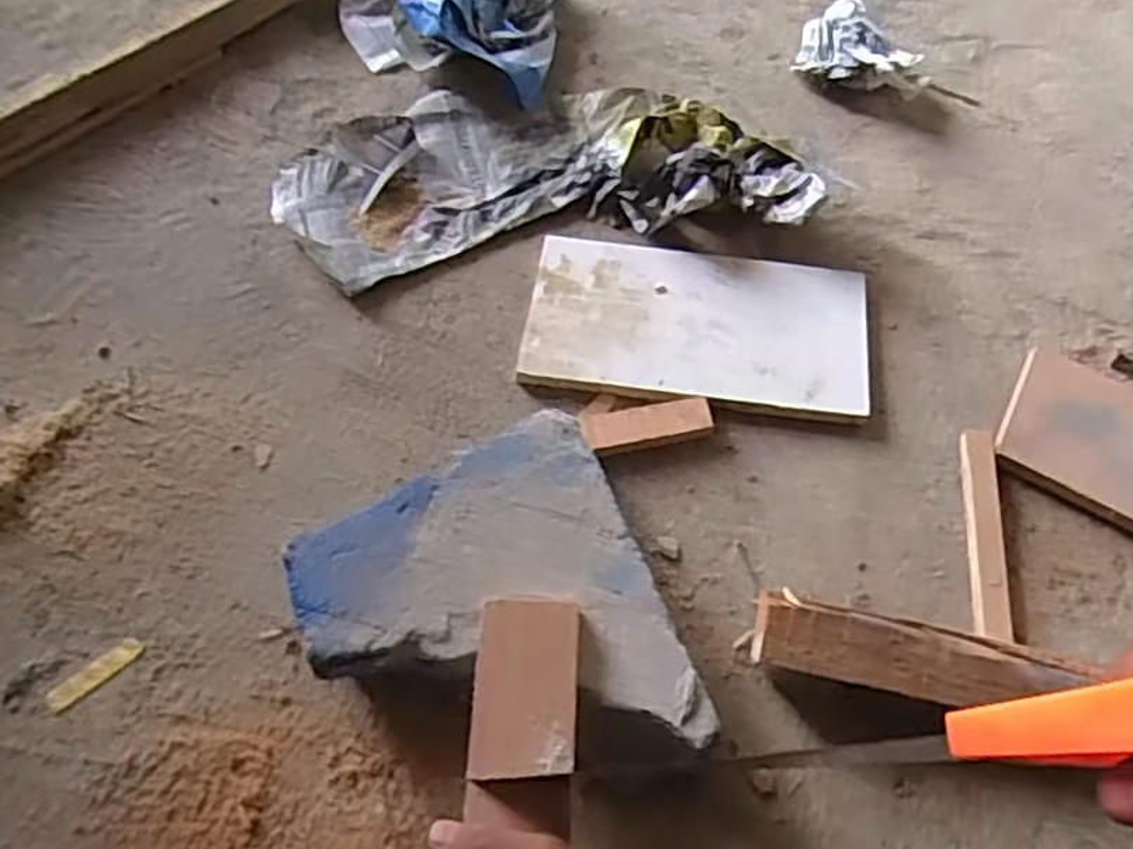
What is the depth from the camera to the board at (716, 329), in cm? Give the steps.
Edges: (528, 308), (869, 349)
Actual span across the view ≈ 27.5 cm
Span in the image = sqrt((869 - 528)^2 + (349 - 308)^2) = 343 px
Focal length ≈ 890 px
Distance = focal length * actual span / span in the image = 890 * 27.5 / 343 = 71.4 cm
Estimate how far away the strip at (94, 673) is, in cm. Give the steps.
Edges: (46, 708), (142, 642)
Actual span across the view ≈ 7.3 cm
Span in the image = sqrt((142 - 46)^2 + (708 - 642)^2) = 116 px
Distance = focal length * actual span / span in the image = 890 * 7.3 / 116 = 56.0 cm
